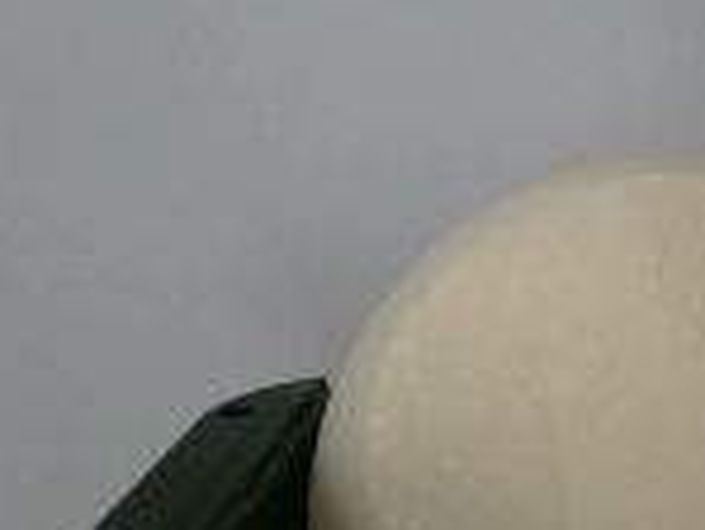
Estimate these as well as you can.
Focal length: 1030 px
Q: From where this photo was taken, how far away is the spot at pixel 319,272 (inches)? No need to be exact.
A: The camera is 5 inches from the spot at pixel 319,272.
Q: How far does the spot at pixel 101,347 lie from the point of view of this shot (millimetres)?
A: The depth is 141 millimetres.
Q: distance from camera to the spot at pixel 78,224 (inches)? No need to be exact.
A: That's 6 inches.
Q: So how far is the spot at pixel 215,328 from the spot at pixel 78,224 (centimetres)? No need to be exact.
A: About 2 centimetres, straight-line.
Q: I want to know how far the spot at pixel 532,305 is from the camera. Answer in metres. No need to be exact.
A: That's 0.08 metres.
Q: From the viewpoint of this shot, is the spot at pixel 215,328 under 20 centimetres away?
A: yep
